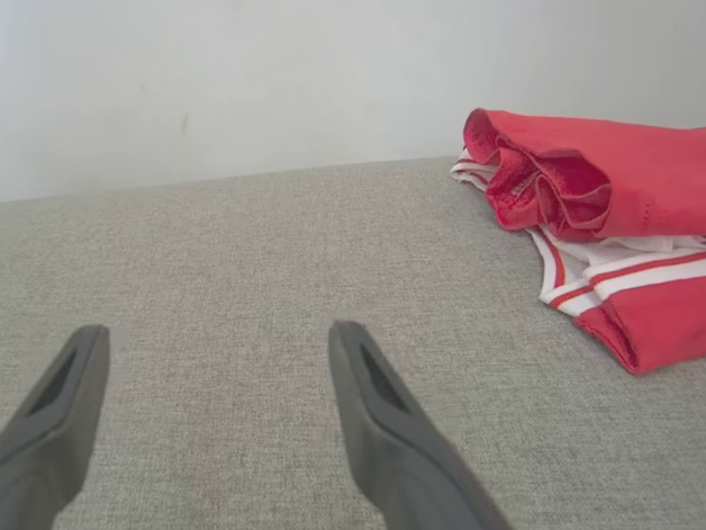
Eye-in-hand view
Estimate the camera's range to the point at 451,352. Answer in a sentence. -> The camera sees the point at 451,352 at a depth of 21.8 cm.
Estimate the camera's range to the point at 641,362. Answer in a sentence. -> The camera sees the point at 641,362 at a depth of 20.6 cm.
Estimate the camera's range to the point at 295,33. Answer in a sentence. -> The camera sees the point at 295,33 at a depth of 50.7 cm.
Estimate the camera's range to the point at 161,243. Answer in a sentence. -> The camera sees the point at 161,243 at a depth of 29.8 cm.
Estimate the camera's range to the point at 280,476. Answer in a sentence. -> The camera sees the point at 280,476 at a depth of 16.9 cm.
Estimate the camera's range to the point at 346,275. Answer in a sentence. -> The camera sees the point at 346,275 at a depth of 26.3 cm.
